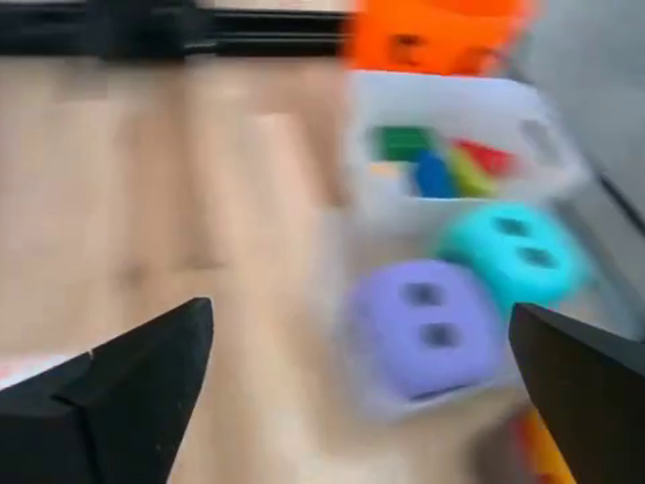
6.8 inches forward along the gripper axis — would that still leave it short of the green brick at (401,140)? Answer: yes
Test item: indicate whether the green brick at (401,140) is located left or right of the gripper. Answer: right
